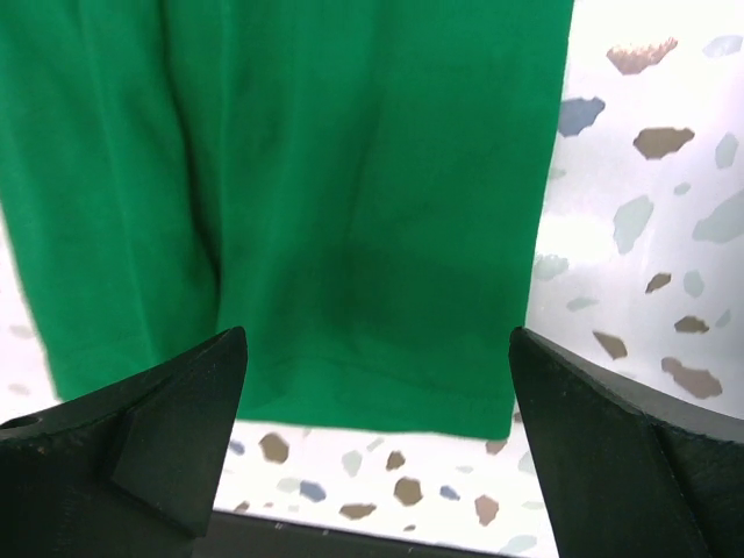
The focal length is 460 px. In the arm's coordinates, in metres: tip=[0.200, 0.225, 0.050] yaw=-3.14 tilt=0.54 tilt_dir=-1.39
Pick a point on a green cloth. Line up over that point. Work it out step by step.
Green cloth: pixel (310, 173)
Where the gripper would land: (388, 297)
Error right in the image ≈ -0.029 m
Error up in the image ≈ 0.049 m
Image right, in the arm's axes = (cos(yaw), sin(yaw)) = (cos(-3.14), sin(-3.14)) = (-1.000, -0.002)
Image up, in the arm's axes = (-sin(yaw), cos(yaw)) = (0.002, -1.000)
Move = error right × image right + error up × image up = -0.029 × (-1.000, -0.002) + 0.049 × (0.002, -1.000) = (0.029, -0.049) m
New position = tip + move = (0.200, 0.225) + (0.029, -0.049) = (0.229, 0.176) m
Distance to move = √(0.029² + (-0.049)²) = 0.057 m
Lined up to begin with (within 0.02 m)? 0.057 ≥ 0.02, so no
